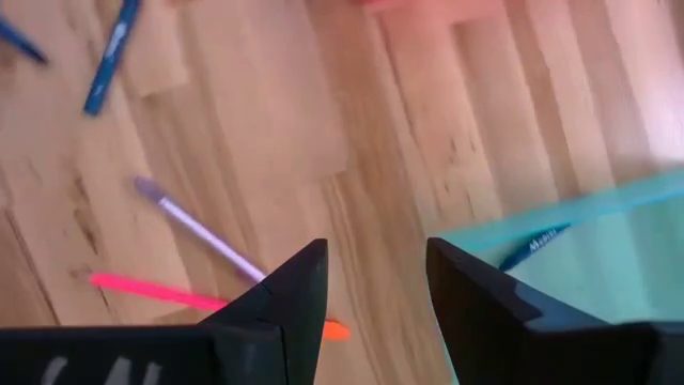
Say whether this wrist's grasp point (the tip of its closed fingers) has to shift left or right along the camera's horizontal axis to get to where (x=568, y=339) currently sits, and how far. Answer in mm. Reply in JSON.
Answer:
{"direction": "right", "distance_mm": 20}

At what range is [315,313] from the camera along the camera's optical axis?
3.26 inches

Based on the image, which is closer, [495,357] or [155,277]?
[495,357]

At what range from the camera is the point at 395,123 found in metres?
0.242

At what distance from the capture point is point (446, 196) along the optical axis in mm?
246

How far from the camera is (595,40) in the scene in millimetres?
249

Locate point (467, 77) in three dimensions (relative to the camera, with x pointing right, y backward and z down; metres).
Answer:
(0.084, -0.244, -0.082)

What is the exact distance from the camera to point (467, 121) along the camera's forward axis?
0.805ft

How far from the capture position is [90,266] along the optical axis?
0.230 metres

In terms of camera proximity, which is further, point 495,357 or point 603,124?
point 603,124

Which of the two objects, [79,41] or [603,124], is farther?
[603,124]

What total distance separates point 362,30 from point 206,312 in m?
0.222

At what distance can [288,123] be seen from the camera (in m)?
0.237

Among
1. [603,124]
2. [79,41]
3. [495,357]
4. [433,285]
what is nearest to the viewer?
[495,357]

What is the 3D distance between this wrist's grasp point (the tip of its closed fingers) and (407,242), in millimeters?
141

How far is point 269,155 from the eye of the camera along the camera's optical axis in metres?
0.237

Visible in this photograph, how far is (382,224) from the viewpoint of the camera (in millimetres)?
244

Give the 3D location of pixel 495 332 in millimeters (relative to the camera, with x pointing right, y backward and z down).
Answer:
(28, -66, 27)

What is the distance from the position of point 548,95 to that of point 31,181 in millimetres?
359

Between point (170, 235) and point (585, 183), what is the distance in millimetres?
297

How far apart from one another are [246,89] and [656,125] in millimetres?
299

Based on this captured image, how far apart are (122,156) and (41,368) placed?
231 millimetres

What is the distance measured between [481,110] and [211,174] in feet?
0.635

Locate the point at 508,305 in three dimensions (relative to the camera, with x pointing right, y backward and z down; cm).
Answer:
(3.0, -6.5, 2.1)

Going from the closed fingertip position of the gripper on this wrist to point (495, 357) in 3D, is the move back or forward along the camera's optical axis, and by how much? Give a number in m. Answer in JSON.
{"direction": "back", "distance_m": 0.042}

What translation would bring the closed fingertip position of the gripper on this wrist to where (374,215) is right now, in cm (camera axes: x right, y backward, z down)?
(0.7, -13.4, -0.3)

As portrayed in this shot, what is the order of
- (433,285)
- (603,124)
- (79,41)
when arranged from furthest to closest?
(603,124), (79,41), (433,285)
